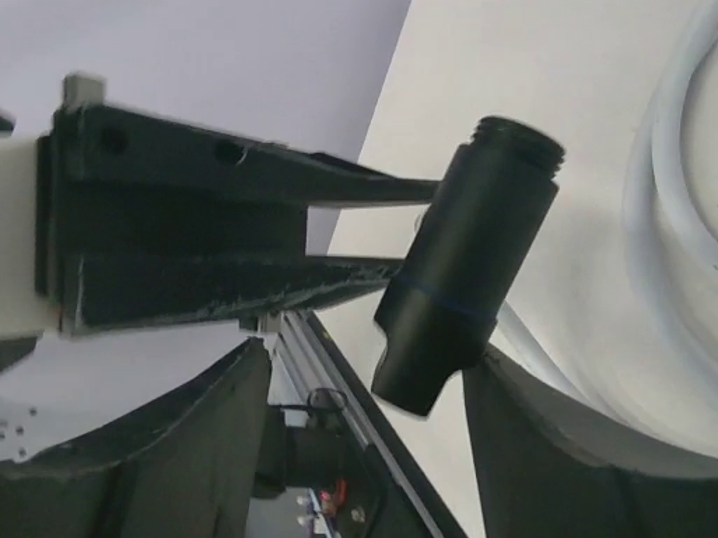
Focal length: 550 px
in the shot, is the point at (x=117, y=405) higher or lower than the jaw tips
Lower

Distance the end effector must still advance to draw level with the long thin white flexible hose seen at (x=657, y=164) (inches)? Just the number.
6.4

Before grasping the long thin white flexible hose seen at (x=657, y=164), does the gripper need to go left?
No

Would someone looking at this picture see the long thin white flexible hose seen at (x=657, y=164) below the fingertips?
No

